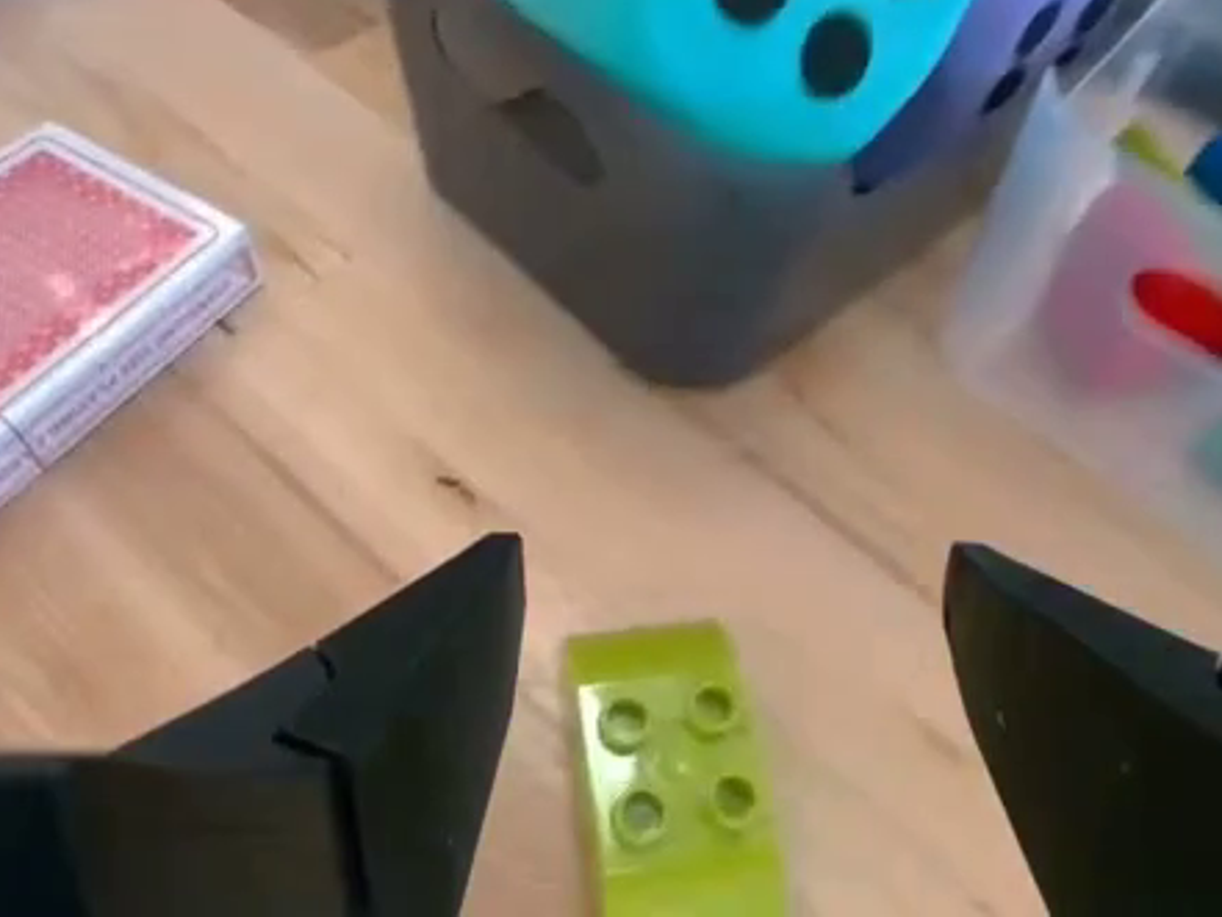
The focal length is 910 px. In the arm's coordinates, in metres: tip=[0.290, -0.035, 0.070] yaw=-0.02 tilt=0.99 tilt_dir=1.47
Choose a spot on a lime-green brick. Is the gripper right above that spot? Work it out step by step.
Lime-green brick: at (663, 749)
Where the gripper would land: (668, 733)
Error right in the image ≈ -0.001 m
Error up in the image ≈ -0.003 m
Image right, in the arm's axes = (cos(yaw), sin(yaw)) = (cos(-0.02), sin(-0.02)) = (1.000, -0.020)
Image up, in the arm's axes = (-sin(yaw), cos(yaw)) = (0.020, 1.000)
Move = error right × image right + error up × image up = -0.001 × (1.000, -0.020) + (-0.003) × (0.020, 1.000) = (-0.001, -0.003) m
New position = tip + move = (0.290, -0.035) + (-0.001, -0.003) = (0.289, -0.038) m
Length of the move = √((-0.001)² + (-0.003)²) = 0.003 m
Lined up (within 0.02 m)? 0.003 < 0.02, so yes
